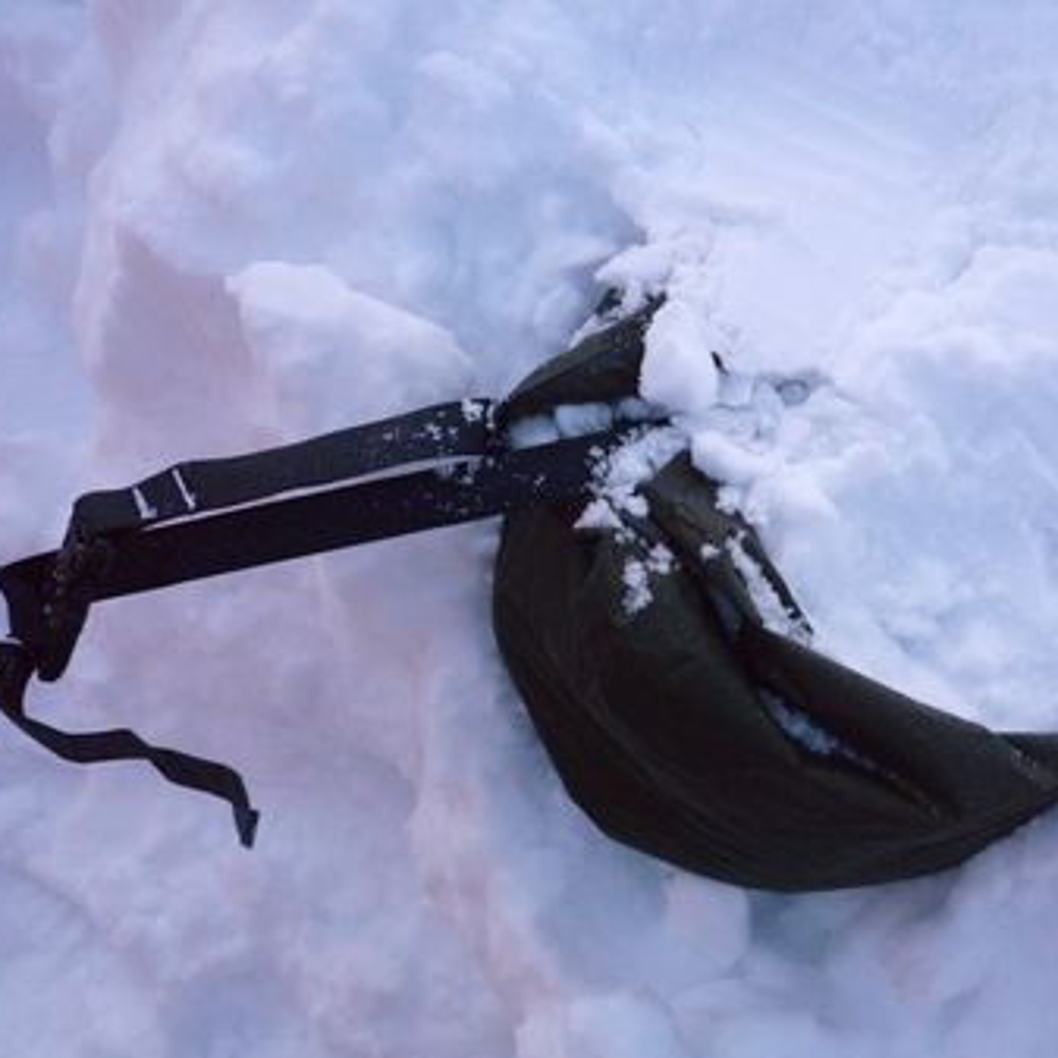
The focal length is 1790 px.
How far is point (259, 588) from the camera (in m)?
0.98
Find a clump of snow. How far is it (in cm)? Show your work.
Pixel: (676, 362)
Edges: (670, 302), (682, 412)
Size in pixels = √((682 − 670)² + (412 − 302)²) = 111 px
Actual size ≈ 5.0 cm
Distance = focal length × actual size ÷ size in pixels = 1790 × 5.0 ÷ 111 = 80.6 cm
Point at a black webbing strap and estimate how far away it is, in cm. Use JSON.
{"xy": [224, 554], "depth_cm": 79.2}
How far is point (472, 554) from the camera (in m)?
0.88
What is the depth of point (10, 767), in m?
1.06
